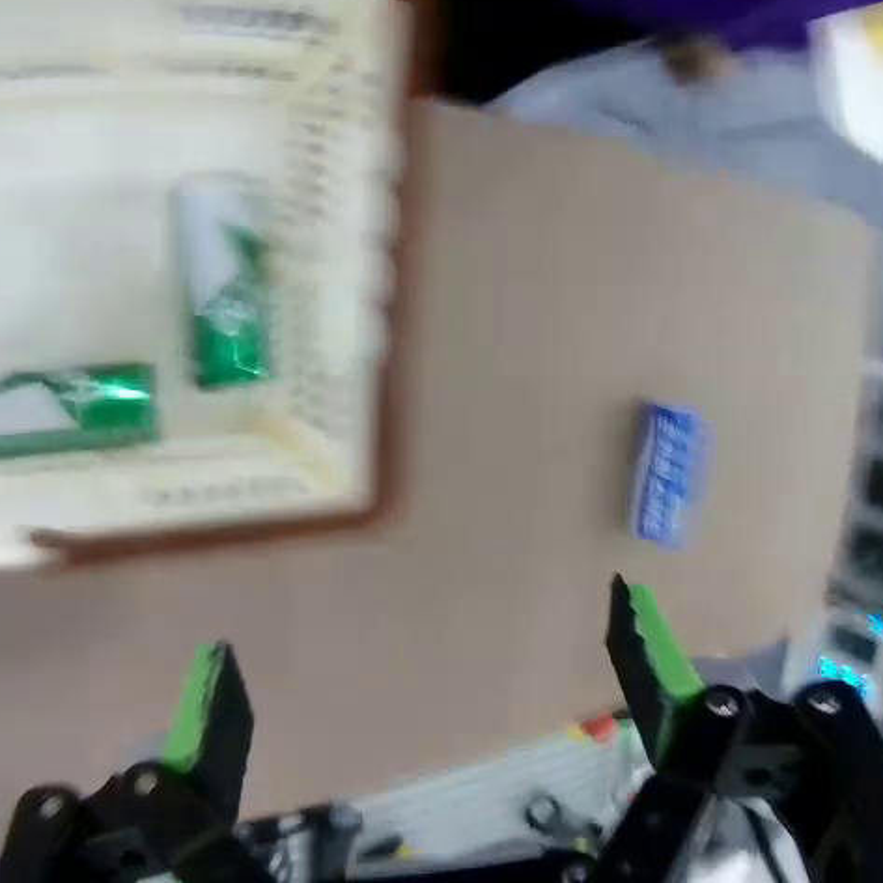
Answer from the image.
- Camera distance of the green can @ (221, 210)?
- 39.2 cm.
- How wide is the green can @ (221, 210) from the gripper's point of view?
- 5.5 cm.
